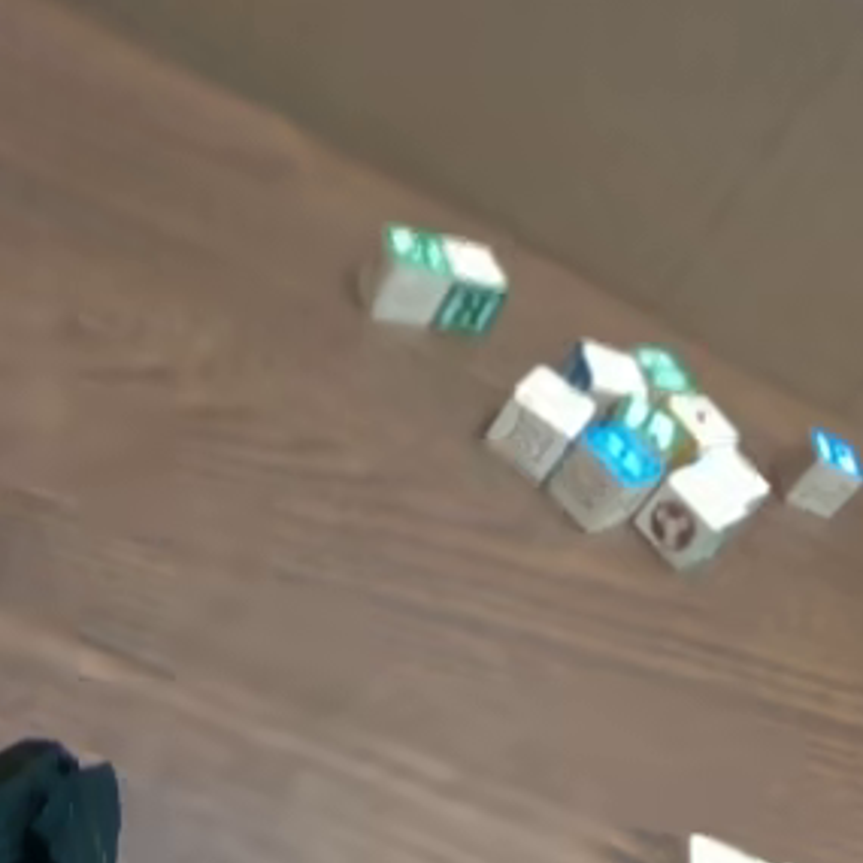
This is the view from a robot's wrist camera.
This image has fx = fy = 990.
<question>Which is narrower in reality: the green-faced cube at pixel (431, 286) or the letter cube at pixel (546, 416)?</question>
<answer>the letter cube</answer>
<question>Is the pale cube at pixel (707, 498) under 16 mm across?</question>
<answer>no</answer>
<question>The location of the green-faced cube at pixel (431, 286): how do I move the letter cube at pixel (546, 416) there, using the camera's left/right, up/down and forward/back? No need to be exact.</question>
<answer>53 mm left; 60 mm up; 45 mm forward</answer>
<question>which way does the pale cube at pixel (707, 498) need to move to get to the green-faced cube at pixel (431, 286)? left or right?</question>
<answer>left</answer>
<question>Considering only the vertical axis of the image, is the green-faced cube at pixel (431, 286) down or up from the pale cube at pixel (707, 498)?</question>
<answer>up</answer>
